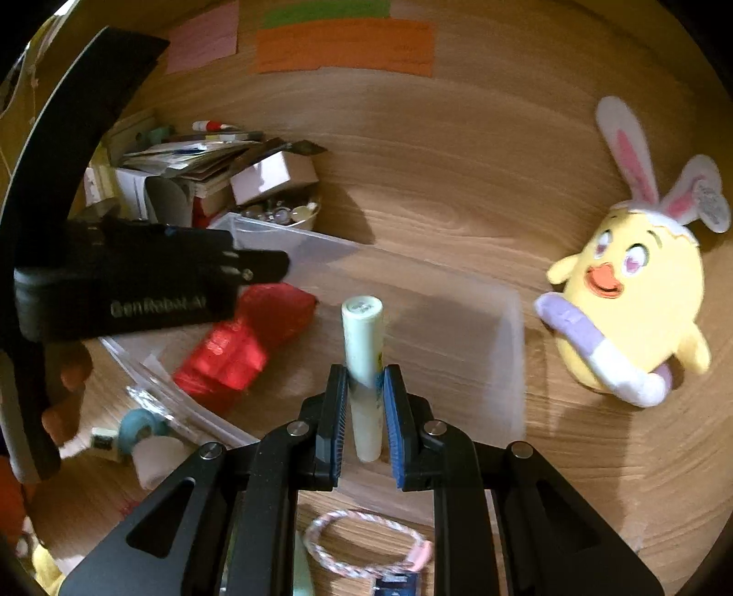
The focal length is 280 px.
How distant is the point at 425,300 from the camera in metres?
0.220

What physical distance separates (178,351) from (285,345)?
0.096 meters

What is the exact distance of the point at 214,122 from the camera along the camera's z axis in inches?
11.29

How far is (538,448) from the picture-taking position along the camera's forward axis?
0.169 m

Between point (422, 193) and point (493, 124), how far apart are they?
113 millimetres

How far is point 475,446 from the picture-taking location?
0.241 ft

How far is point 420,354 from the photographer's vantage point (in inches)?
9.17

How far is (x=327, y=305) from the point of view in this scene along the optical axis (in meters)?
0.263

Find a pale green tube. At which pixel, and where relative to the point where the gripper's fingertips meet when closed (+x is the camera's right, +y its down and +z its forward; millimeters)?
[361, 348], offset (-1, -20, -24)

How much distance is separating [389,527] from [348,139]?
349 mm

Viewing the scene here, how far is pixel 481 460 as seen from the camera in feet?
0.222

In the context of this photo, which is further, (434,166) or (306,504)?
(434,166)

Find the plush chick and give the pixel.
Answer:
[628,298]

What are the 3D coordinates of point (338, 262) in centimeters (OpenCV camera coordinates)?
(-1.8, -3.4, 22.5)

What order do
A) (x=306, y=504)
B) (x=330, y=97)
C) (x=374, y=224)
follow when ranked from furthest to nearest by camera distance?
(x=374, y=224) → (x=330, y=97) → (x=306, y=504)

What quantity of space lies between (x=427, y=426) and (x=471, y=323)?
155mm

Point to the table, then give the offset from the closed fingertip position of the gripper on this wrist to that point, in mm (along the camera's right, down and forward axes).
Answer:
(458,160), offset (99, -184, 123)

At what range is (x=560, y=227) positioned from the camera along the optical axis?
0.820ft

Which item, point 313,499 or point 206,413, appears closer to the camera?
point 206,413

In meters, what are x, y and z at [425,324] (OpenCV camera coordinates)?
(0.054, 0.017, 0.235)
